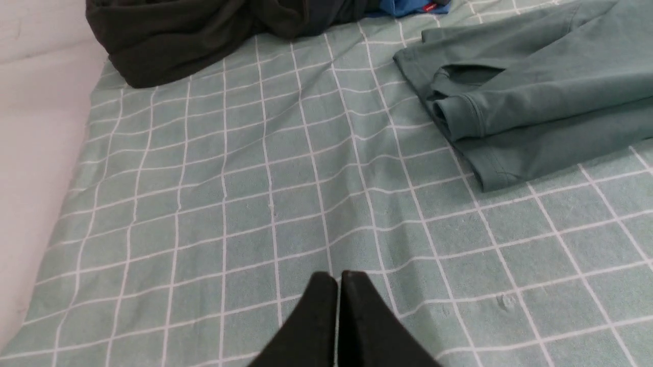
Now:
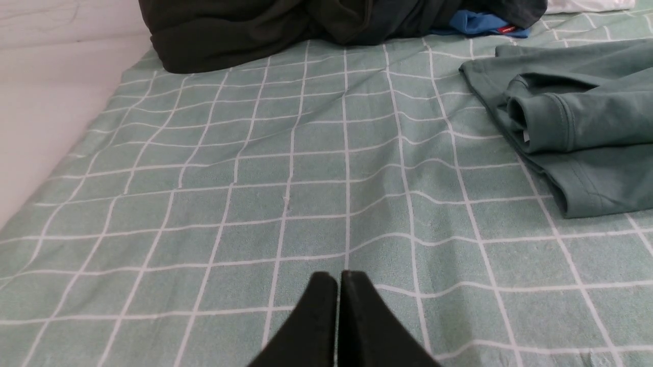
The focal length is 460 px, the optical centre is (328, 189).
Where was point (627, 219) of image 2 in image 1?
[528, 186]
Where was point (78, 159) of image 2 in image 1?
[81, 193]
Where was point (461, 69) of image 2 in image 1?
[395, 58]
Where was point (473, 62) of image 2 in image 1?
[404, 52]
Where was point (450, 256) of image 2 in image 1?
[403, 237]
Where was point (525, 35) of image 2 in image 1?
[446, 11]
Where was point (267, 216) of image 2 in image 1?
[259, 224]
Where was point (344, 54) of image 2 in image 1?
[291, 50]
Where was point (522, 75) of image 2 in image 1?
[444, 67]
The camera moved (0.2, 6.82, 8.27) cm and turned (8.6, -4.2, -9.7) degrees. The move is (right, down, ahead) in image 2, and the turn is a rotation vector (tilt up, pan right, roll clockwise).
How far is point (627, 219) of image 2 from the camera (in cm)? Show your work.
Same point in image 1: (528, 186)
Lens distortion: small
Without the rotation = (528, 186) rotated by (-8.6, 4.2, 9.7) degrees = (565, 295)
Disparity in y = 295 - 219 = 76 px
Pixels from centre = 295 - 189 = 106 px
Depth = (focal length * move down - pixels from centre * move ahead) / disparity = (460 * 6.82 - 106 * 8.27) / 76 = (3137.2 - 876.62) / 76 = 2260.58 / 76 = 29.7 cm
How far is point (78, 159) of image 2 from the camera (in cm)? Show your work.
Same point in image 1: (81, 193)
Lens distortion: small
Without the rotation = (81, 193) rotated by (-8.6, 4.2, 9.7) degrees = (118, 223)
Disparity in y = 223 - 159 = 64 px
Pixels from centre = 223 - 189 = 34 px
Depth = (focal length * move down - pixels from centre * move ahead) / disparity = (460 * 6.82 - 34 * 8.27) / 64 = (3137.2 - 281.18) / 64 = 2856.02 / 64 = 44.6 cm
